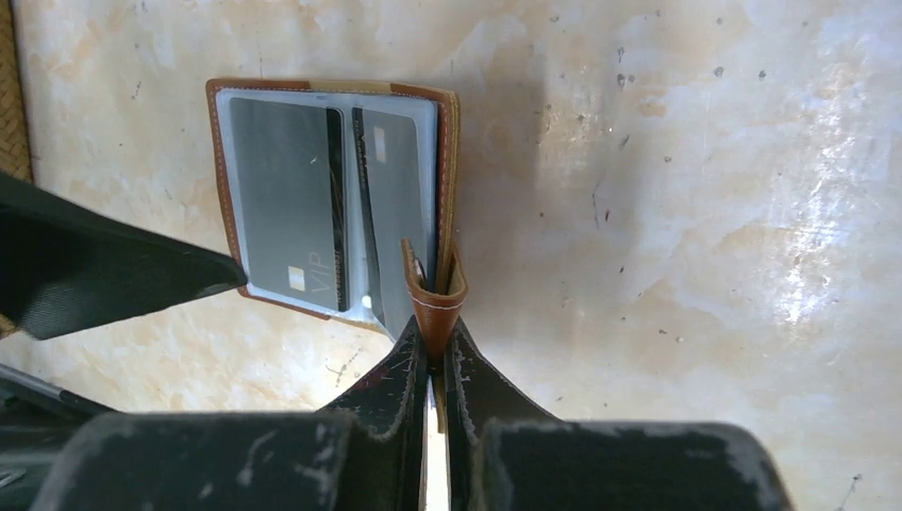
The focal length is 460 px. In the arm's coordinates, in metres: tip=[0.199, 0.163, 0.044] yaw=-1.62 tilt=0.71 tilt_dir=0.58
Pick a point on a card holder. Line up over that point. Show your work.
Card holder: pixel (448, 160)
Where the gripper would land: (479, 288)
Offset right in the picture ~ 0.000 m
Offset up in the picture ~ 0.051 m
Picture right, in the arm's axes = (cos(yaw), sin(yaw)) = (cos(-1.62), sin(-1.62)) = (-0.049, -0.999)
Picture up, in the arm's axes = (-sin(yaw), cos(yaw)) = (0.999, -0.049)
Move = offset right * picture right + offset up * picture up = 0.000 * (-0.049, -0.999) + 0.051 * (0.999, -0.049) = (0.051, -0.002) m
Goal = tip + move = (0.199, 0.163) + (0.051, -0.002) = (0.250, 0.161) m
Distance to move = sqrt(0.051**2 + (-0.002)**2) = 0.051 m
Lined up before moving (within 0.02 m)? 0.051 >= 0.02, so no
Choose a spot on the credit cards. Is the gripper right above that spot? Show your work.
Credit cards: pixel (281, 181)
Where the gripper would land: (479, 288)
Offset right in the picture ~ -0.083 m
Offset up in the picture ~ 0.037 m
Picture right, in the arm's axes = (cos(yaw), sin(yaw)) = (cos(-1.62), sin(-1.62)) = (-0.049, -0.999)
Picture up, in the arm's axes = (-sin(yaw), cos(yaw)) = (0.999, -0.049)
Move = offset right * picture right + offset up * picture up = -0.083 * (-0.049, -0.999) + 0.037 * (0.999, -0.049) = (0.041, 0.081) m
Goal = tip + move = (0.199, 0.163) + (0.041, 0.081) = (0.240, 0.244) m
Distance to move = sqrt(0.041**2 + 0.081**2) = 0.091 m
Lined up (within 0.02 m)? 0.091 >= 0.02, so no
